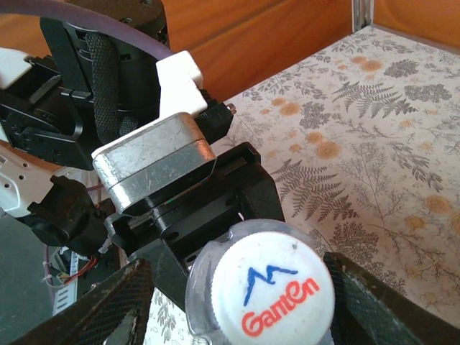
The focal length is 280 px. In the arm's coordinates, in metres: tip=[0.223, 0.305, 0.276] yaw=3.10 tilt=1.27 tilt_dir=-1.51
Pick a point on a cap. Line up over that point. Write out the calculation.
Cap: at (277, 287)
Where the gripper would land: (236, 268)
Offset right in the image ≈ 0.016 m
Offset up in the image ≈ -0.016 m
Image right, in the arm's axes = (cos(yaw), sin(yaw)) = (cos(3.10), sin(3.10)) = (-0.999, 0.042)
Image up, in the arm's axes = (-sin(yaw), cos(yaw)) = (-0.042, -0.999)
Move = offset right × image right + offset up × image up = 0.016 × (-0.999, 0.042) + (-0.016) × (-0.042, -0.999) = (-0.015, 0.017) m
Target = tip + move = (0.223, 0.305) + (-0.015, 0.017) = (0.208, 0.322) m
Distance to move = √((-0.015)² + 0.017²) = 0.023 m
Lined up to begin with (within 0.02 m)? 0.023 ≥ 0.02, so no
